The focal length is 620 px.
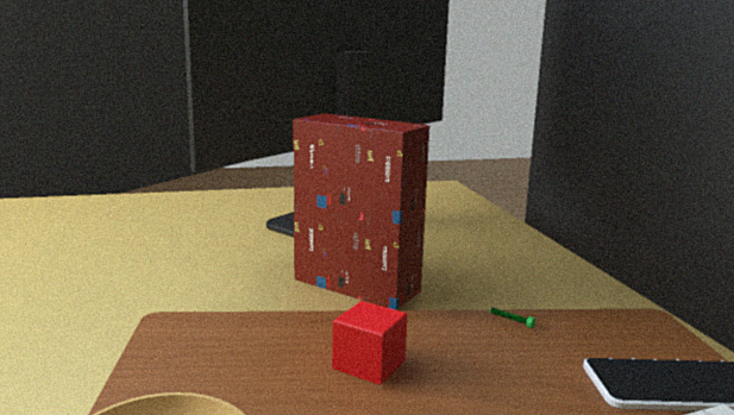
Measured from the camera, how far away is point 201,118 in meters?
0.761

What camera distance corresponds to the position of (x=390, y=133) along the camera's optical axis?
2.227 feet

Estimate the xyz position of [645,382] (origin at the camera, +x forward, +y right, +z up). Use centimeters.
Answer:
(59.1, 25.2, -15.9)

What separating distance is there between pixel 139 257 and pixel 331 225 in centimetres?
30.3

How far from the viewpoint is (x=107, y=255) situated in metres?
0.868

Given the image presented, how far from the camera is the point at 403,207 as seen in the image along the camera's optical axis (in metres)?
0.703

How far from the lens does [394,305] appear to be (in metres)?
0.729

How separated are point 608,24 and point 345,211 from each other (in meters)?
0.662

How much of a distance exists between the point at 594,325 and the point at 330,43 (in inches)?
20.77

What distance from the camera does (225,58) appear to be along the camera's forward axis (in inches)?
30.41

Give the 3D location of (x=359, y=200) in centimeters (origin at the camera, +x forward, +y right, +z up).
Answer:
(72.1, -0.9, 0.9)

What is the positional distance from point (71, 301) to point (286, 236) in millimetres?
339

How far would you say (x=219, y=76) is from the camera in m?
0.771

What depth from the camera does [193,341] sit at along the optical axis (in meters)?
0.643

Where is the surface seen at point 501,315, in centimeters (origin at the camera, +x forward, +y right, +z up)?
(71.7, 15.0, -12.1)

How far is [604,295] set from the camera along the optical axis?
2.607ft

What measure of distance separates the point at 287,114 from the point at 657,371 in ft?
1.808
